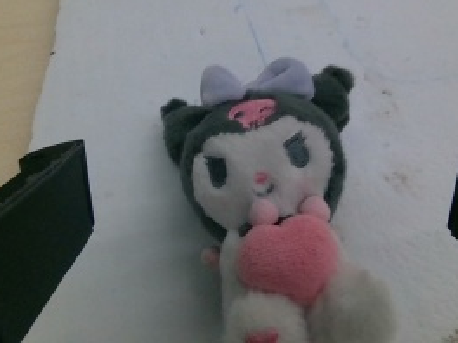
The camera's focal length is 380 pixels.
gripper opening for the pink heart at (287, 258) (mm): 27
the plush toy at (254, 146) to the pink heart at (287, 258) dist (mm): 40
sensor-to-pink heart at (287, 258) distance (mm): 104
